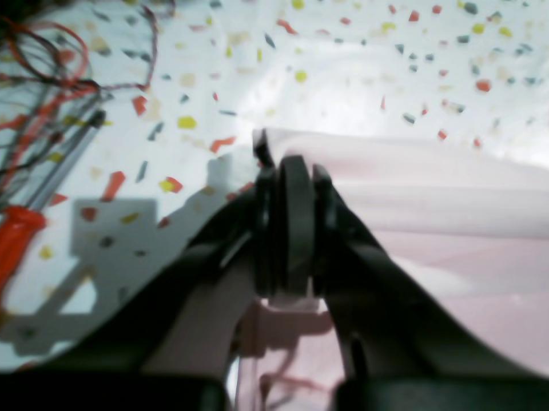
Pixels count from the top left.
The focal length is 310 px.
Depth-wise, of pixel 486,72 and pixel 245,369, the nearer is pixel 245,369.
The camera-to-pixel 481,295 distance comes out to 0.17 m.
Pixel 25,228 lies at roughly 0.17 m from the camera.
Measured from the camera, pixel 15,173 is 0.18 m away.
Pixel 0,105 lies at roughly 0.20 m from the camera.
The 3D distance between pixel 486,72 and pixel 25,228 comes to 0.32 m.
